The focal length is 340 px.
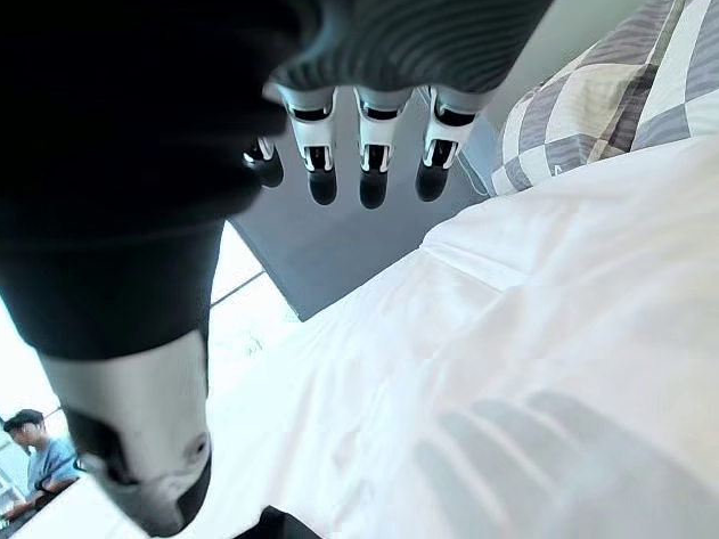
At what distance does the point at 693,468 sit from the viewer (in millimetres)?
127

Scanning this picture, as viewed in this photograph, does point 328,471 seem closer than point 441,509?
No

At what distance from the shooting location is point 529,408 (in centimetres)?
19.0

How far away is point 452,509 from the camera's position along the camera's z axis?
0.564 ft

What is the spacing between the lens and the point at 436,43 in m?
0.067

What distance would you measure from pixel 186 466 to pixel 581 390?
0.189 metres

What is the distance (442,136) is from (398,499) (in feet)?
0.646

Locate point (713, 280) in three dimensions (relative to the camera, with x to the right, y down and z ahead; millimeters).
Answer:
(192, 6, 188)

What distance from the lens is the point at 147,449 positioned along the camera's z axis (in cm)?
6.5

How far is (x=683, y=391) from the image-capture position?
5.97 inches

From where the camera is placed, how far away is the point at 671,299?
0.630 feet

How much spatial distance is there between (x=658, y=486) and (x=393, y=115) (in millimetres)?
180

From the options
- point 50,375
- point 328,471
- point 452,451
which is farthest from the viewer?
point 328,471

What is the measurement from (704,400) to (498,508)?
100 mm

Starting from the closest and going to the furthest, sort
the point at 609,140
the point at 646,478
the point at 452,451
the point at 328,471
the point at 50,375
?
the point at 50,375, the point at 646,478, the point at 452,451, the point at 328,471, the point at 609,140

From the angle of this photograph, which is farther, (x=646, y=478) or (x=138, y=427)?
(x=646, y=478)

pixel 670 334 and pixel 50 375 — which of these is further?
pixel 670 334

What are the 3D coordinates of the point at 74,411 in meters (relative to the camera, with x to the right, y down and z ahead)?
(-0.052, 0.026, 0.060)

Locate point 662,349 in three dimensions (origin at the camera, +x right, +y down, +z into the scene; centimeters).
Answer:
(15.3, 4.0, 17.5)

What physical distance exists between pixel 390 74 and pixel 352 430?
0.967 ft

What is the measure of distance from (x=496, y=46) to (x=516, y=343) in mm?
210

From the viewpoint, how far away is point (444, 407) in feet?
0.745

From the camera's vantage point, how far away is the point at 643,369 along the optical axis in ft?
0.562
